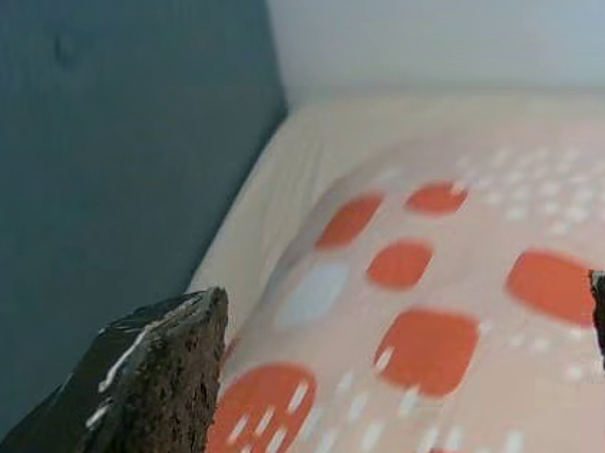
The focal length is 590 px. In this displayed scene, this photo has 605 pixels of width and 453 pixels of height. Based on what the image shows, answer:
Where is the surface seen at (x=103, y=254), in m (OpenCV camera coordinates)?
(-0.168, 0.024, 0.510)

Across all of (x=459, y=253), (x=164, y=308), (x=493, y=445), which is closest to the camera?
(x=164, y=308)

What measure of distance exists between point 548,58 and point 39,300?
2.406ft

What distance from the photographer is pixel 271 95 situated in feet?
2.867

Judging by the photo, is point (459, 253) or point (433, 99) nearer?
point (459, 253)

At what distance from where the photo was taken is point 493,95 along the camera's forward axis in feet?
2.800

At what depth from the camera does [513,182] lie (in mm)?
422

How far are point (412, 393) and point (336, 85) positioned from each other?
695 mm

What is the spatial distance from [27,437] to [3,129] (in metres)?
0.389

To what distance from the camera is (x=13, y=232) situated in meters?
0.414

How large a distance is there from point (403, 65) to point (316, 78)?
138mm

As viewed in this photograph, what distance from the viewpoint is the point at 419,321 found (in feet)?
1.088

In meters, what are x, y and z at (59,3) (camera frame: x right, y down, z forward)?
(-0.179, -0.165, 0.452)

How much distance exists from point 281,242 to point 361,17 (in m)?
0.383

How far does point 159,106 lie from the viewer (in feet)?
1.937

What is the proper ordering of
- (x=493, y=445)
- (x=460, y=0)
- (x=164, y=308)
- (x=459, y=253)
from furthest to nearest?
(x=460, y=0) > (x=459, y=253) > (x=493, y=445) > (x=164, y=308)

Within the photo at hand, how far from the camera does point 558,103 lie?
2.682ft

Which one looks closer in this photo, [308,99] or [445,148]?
[445,148]

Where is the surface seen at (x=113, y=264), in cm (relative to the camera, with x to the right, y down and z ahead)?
(-16.4, 3.4, 52.4)

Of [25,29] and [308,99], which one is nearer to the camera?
[25,29]

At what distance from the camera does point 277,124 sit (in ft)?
2.963

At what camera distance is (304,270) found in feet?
1.353

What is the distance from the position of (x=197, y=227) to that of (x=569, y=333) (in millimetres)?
461
